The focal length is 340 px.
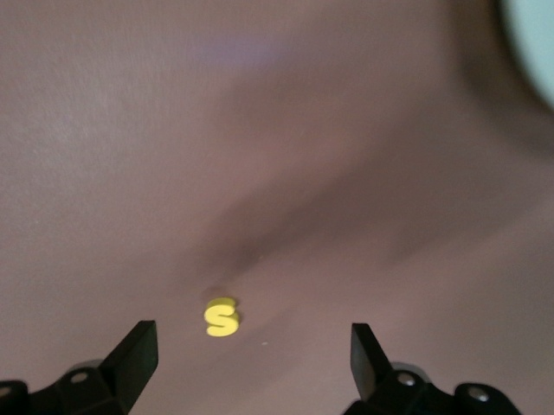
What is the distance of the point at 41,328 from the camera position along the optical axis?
21.3cm

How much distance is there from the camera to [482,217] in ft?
0.686

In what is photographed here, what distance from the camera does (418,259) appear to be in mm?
216

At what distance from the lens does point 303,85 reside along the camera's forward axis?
176mm

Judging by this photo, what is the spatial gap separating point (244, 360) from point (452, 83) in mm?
217

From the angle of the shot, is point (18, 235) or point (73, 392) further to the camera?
point (18, 235)

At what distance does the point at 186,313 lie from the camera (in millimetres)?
217

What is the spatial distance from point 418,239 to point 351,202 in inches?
2.06

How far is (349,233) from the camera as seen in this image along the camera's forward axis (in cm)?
20.6

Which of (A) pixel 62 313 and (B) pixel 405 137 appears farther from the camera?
(A) pixel 62 313

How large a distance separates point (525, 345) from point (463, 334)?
0.053 meters

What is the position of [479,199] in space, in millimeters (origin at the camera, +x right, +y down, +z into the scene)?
(123, -6, 205)

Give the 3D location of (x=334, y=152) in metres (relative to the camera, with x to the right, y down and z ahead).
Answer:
(0.031, -0.032, 0.189)

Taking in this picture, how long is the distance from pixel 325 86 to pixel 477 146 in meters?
0.096

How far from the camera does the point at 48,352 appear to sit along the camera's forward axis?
219 mm

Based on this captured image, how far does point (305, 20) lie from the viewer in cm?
16.6

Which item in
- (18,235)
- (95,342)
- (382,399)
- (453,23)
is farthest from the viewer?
(95,342)
